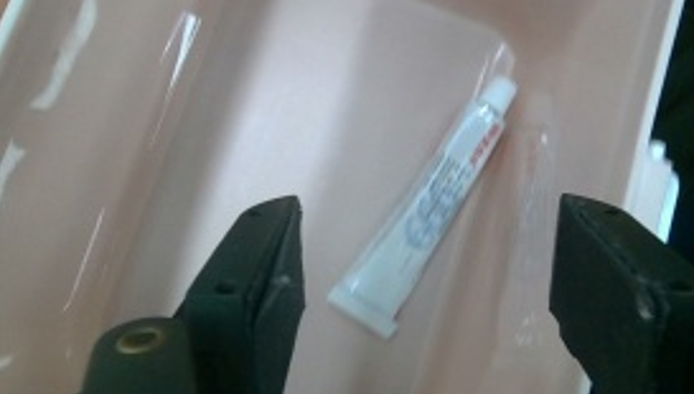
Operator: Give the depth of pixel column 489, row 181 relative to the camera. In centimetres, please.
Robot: 26.1 cm
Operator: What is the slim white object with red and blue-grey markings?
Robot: It is a capped squeeze tube that looks like toothpaste.
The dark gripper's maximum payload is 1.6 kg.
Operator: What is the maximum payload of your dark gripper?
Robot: My gripper's maximum payload is 1.6 kg.
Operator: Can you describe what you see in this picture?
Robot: A white toothpaste-style tube with a cap lies in a pale pinkish bin, with two dark gripper fingers visible at the bottom of the view.
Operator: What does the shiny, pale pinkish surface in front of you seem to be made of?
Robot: It seems to be made of smooth plastic.
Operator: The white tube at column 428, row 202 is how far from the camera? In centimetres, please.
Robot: 25.1 cm
